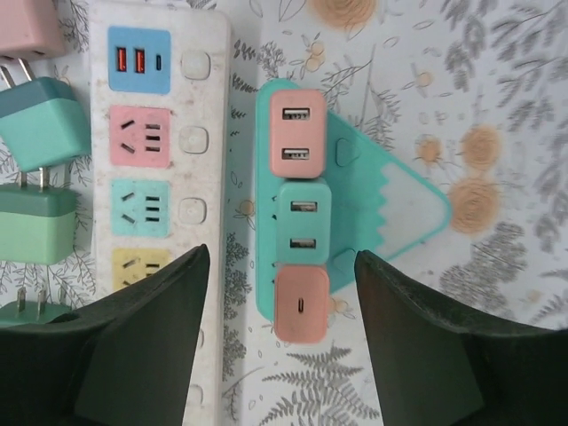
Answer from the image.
Copying the photo's arrangement of the teal plug located at (44, 124) and the teal socket block located at (304, 200) onto a shelf, which side would the teal socket block located at (304, 200) occupy, right or left?
=> Right.
For someone behind the camera facing the same way, is the teal plug located at (44, 124) on their left-hand side?
=> Yes.
In a sideways sweep starting at the far left edge of the camera view, does the gripper line up with the teal power strip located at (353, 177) before or after its current spot?
=> After.
